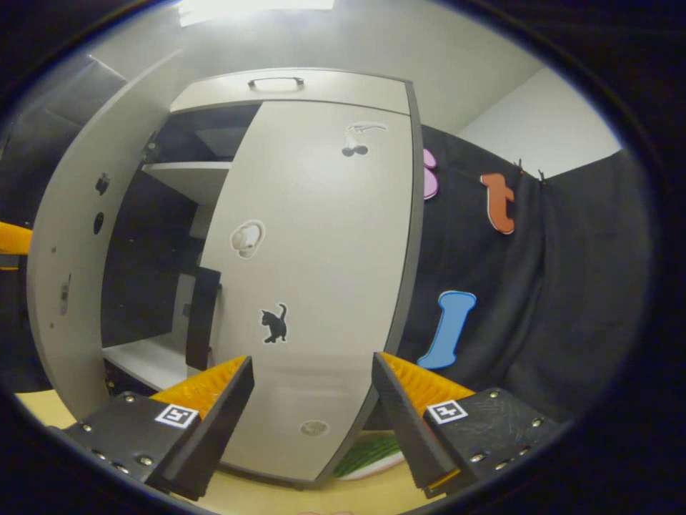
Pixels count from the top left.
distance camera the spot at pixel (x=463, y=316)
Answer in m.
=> 0.63
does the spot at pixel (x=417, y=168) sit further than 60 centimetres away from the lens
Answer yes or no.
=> No
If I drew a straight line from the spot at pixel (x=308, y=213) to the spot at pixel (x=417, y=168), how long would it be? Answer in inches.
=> 7
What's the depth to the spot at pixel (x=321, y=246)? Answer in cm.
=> 26
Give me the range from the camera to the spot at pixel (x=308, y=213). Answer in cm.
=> 26
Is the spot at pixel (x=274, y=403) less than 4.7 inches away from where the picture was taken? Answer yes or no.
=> No
